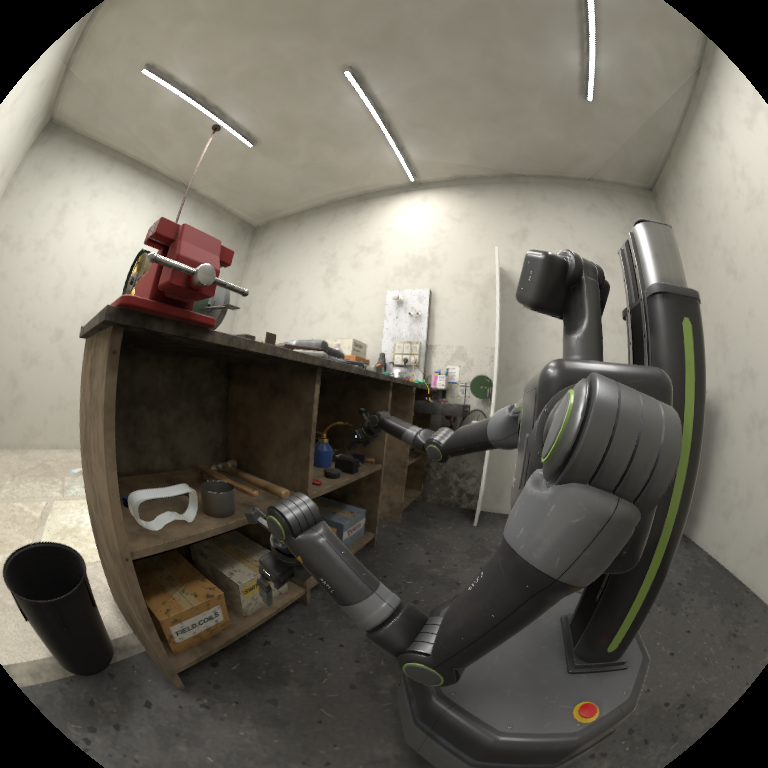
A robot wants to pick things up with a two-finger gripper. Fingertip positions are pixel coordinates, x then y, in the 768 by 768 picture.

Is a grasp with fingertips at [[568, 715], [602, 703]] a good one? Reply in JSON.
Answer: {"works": true}

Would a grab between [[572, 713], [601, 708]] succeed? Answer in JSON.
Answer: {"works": true}

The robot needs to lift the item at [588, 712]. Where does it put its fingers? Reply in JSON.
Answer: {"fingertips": [[573, 713], [600, 708]]}

